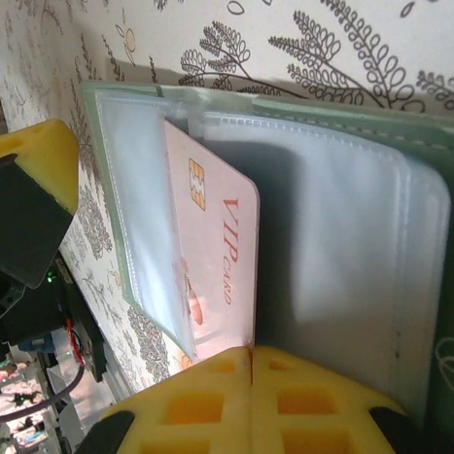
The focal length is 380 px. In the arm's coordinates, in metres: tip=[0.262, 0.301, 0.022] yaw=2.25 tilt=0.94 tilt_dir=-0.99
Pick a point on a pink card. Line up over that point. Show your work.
Pink card: pixel (219, 251)
Spot straight below the gripper: (271, 354)
Offset right in the image ≈ -0.014 m
Offset up in the image ≈ 0.026 m
Image right, in the arm's axes = (cos(yaw), sin(yaw)) = (cos(2.25), sin(2.25)) = (-0.628, 0.778)
Image up, in the arm's axes = (-sin(yaw), cos(yaw)) = (-0.778, -0.628)
Move = offset right · image right + offset up · image up = -0.014 · (-0.628, 0.778) + 0.026 · (-0.778, -0.628) = (-0.011, -0.027) m
Goal = tip + move = (0.262, 0.301) + (-0.011, -0.027) = (0.251, 0.274) m
Length of the move = √((-0.011)² + (-0.027)²) = 0.029 m
Lined up before the move (within 0.02 m)? 0.029 ≥ 0.02, so no
